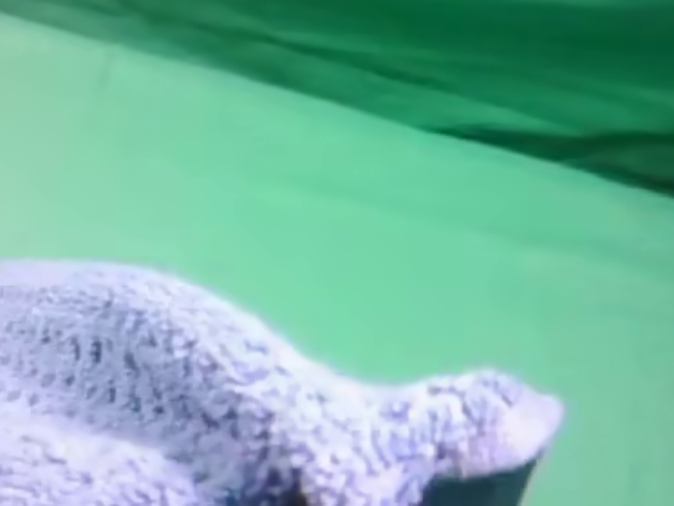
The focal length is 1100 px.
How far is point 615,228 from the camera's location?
1.810ft

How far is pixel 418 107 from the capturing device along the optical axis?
0.591 metres

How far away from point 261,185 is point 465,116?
11.6 cm

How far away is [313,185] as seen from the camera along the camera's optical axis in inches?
22.12

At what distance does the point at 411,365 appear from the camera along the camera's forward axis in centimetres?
51.0

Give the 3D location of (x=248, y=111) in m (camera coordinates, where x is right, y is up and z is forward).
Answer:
(-0.046, 0.074, 0.584)

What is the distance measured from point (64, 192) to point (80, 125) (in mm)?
41

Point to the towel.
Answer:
(100, 405)

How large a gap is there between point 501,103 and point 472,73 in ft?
0.073

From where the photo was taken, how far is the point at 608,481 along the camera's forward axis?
19.06 inches

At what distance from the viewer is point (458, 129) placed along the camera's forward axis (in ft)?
1.938

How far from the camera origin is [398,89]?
1.935 ft

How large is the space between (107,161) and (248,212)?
78 millimetres

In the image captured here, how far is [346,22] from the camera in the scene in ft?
1.925

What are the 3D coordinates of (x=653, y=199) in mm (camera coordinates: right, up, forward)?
(161, 27, 567)
